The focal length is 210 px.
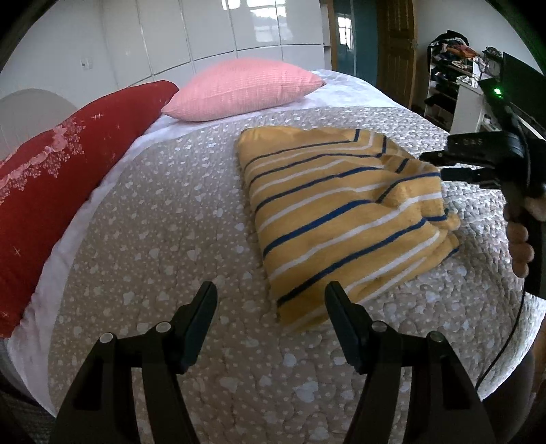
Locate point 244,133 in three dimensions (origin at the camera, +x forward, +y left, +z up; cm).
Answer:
(33.3, 4.5, 16.6)

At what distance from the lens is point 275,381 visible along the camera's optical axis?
0.122 metres

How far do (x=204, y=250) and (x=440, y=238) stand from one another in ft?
0.770

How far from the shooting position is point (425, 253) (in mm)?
145

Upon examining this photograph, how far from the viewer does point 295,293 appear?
0.461ft

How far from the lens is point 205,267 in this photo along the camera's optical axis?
19.7cm

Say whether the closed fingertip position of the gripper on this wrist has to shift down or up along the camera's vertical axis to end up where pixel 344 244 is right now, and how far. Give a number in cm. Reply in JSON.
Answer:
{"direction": "up", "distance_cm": 2.5}

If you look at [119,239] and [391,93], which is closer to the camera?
[119,239]

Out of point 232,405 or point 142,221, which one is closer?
point 232,405

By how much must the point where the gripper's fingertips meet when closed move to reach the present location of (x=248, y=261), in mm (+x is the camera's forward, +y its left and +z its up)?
(65, 21, 5)

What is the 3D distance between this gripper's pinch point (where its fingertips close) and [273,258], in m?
0.030

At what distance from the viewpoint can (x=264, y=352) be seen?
0.139 m

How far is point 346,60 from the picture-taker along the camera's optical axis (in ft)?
6.713

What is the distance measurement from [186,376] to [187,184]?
262 millimetres

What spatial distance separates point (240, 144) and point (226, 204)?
128mm

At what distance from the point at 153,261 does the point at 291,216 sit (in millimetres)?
160

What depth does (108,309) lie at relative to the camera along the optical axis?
166 mm

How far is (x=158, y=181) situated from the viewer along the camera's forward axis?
0.320 meters

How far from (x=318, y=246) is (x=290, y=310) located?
1.97 inches

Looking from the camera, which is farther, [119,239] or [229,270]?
[119,239]

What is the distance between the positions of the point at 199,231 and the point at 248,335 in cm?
13.2

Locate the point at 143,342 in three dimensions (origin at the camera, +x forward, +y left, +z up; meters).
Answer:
(0.064, 0.051, -0.045)

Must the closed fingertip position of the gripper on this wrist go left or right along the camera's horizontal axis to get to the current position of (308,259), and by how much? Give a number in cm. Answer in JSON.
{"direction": "right", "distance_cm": 2.7}

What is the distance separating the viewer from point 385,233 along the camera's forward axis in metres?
0.146

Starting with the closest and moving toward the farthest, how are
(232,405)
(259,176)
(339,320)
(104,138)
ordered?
1. (339,320)
2. (232,405)
3. (259,176)
4. (104,138)

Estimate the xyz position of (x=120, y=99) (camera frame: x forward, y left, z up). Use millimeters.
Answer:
(430, 464, 402)

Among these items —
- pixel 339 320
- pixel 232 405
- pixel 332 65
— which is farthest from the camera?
pixel 332 65
